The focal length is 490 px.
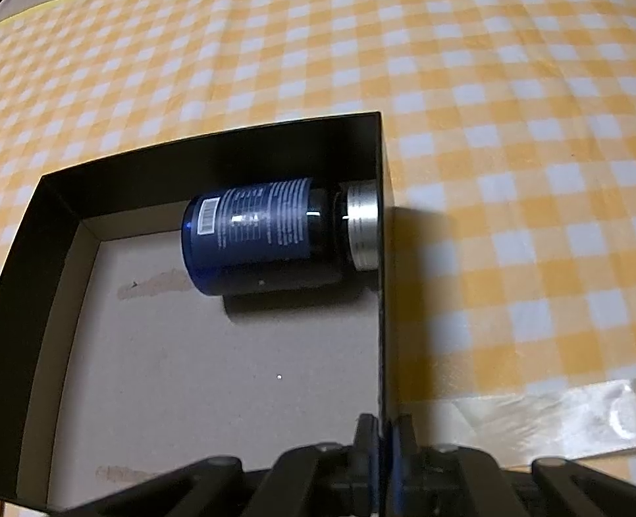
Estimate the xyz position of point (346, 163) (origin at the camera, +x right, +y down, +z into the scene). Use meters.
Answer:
(0.013, -0.045, 0.229)

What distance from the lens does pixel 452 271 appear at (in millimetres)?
233

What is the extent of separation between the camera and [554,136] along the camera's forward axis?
0.261 metres

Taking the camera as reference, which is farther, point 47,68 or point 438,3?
point 47,68

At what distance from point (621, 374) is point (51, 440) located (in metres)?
0.293

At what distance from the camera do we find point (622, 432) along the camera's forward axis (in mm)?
166

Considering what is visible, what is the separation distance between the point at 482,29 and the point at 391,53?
73 mm

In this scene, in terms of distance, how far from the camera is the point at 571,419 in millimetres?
178

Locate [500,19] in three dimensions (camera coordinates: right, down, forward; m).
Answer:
(0.133, -0.189, 0.329)

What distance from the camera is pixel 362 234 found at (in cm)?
20.7

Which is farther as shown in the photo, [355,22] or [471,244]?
[355,22]

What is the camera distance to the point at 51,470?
0.226 metres

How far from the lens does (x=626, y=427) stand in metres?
0.166

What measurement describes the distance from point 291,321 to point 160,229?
0.355ft

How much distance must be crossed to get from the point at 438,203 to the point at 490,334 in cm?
7.9

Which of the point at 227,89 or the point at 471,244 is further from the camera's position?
the point at 227,89

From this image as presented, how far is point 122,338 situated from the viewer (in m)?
0.260

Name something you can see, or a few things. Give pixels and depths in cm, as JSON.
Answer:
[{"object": "yellow checked cloth", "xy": [577, 111], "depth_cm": 26.6}, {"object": "blue bottle", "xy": [261, 236], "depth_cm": 21.2}, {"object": "black box", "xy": [210, 143], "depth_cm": 23.0}]
